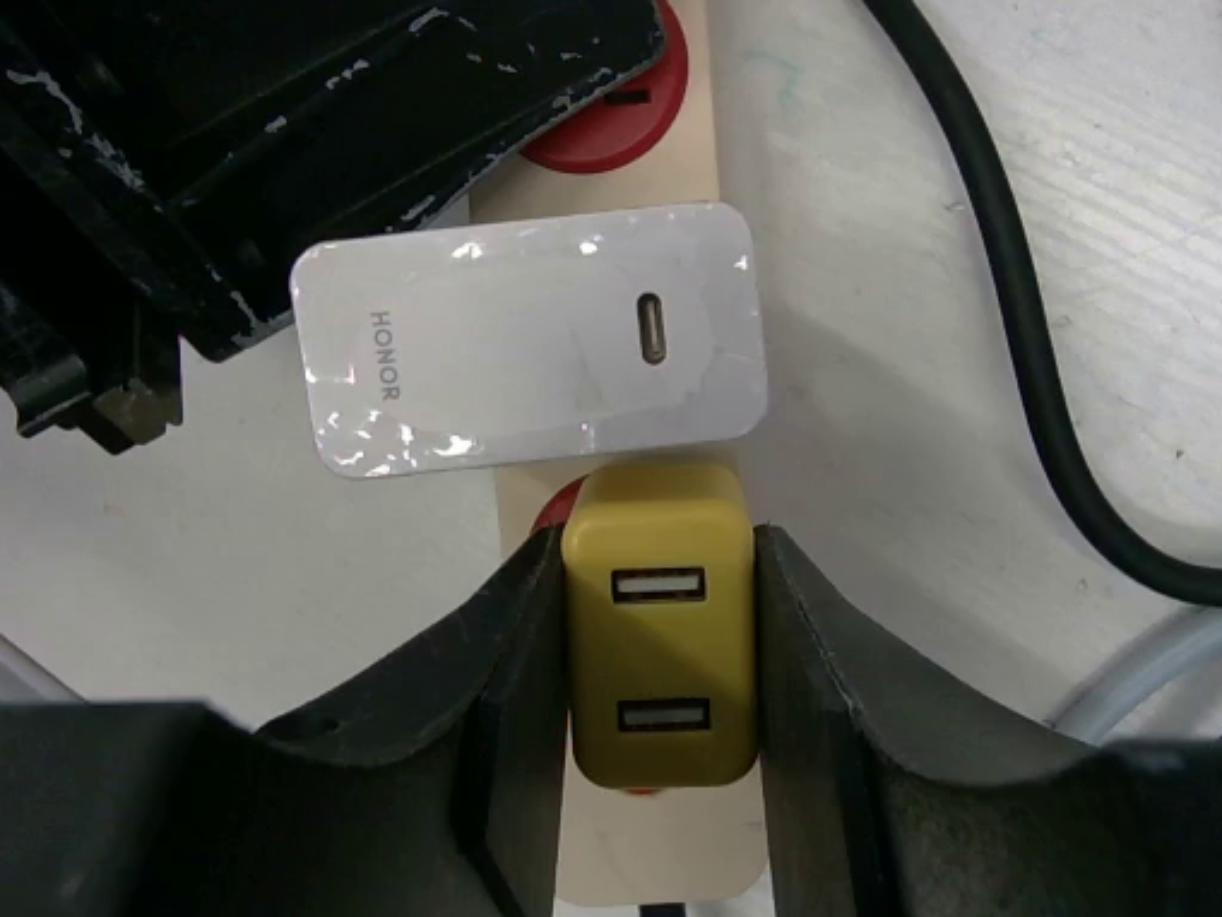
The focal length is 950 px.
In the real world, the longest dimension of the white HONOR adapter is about 5.5 centimeters.
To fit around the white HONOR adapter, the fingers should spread 2.8 centimeters.
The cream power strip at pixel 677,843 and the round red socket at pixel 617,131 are 12.7 centimeters apart.
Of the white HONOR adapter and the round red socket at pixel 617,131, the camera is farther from the round red socket.
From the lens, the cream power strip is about 17.3 centimeters away.
